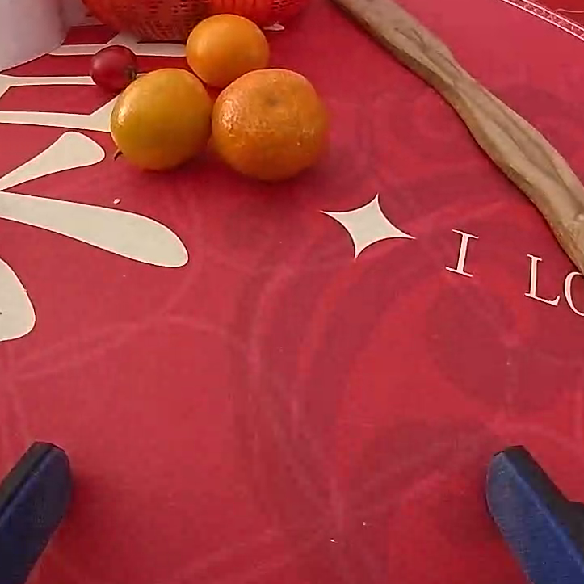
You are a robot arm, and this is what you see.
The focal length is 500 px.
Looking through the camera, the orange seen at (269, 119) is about 144 mm away.
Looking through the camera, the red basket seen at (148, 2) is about 196 mm away.
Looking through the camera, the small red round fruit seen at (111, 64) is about 192 mm away.
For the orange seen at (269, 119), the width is 37 mm.
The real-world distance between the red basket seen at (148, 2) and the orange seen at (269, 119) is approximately 114 mm.
